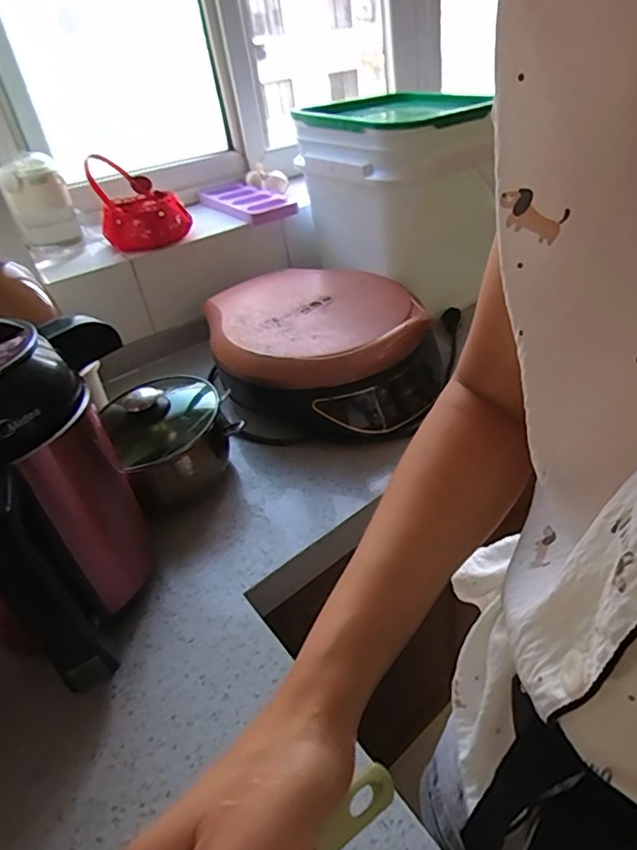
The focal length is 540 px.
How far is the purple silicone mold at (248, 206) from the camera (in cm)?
111.9
